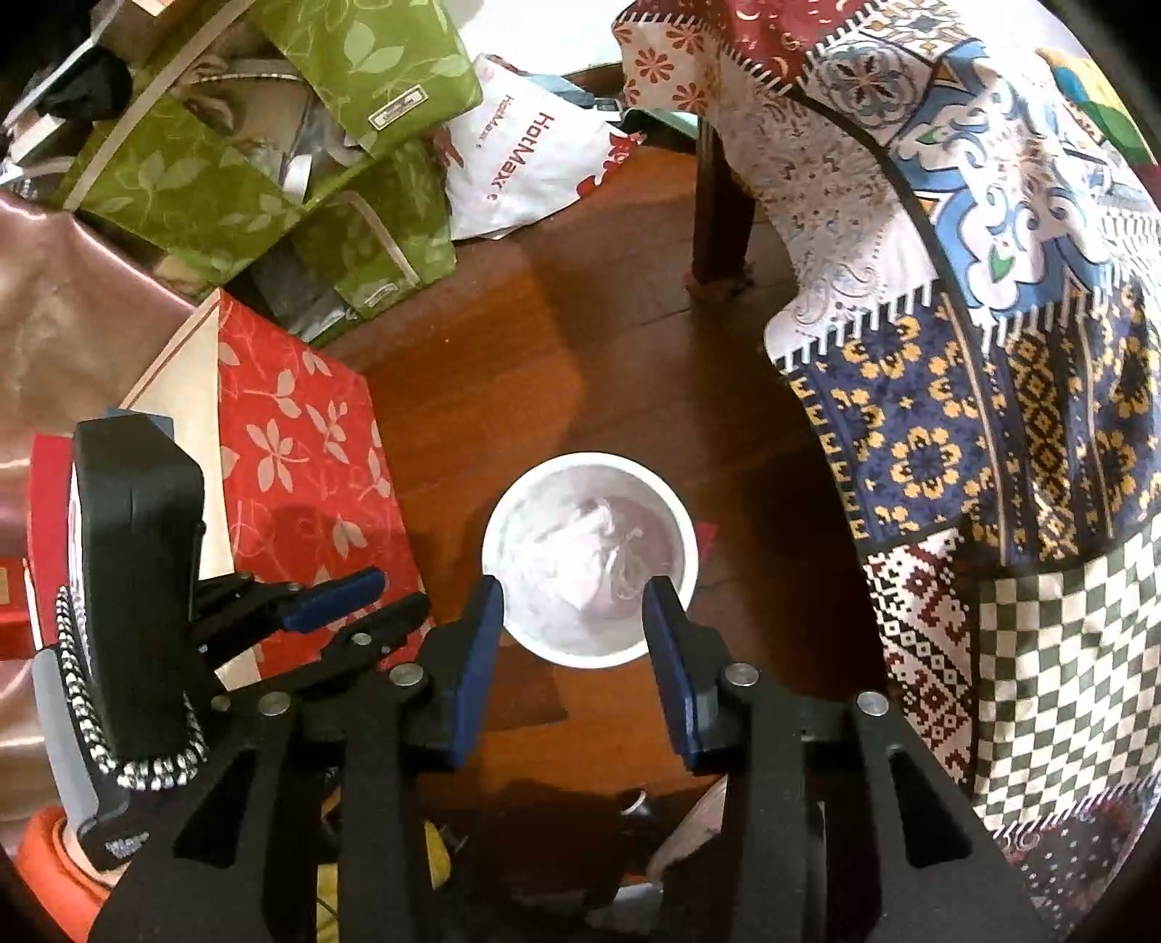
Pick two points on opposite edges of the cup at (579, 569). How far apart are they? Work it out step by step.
Actual size ≈ 18.7 cm
Opposite edges: (518, 644), (656, 475)
Apparent size = √((656 - 518)² + (644 - 475)²) = 218 px
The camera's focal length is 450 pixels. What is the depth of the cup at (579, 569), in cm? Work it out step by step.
Distance = focal length × actual size / apparent size = 450 × 18.7 / 218 = 38.6 cm
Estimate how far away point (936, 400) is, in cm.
15.8
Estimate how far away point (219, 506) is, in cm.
30.3
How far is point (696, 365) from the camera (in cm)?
56.7
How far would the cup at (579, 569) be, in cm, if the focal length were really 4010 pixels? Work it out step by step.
Distance = focal length × actual size / apparent size = 4010 × 18.7 / 218 = 344.0 cm
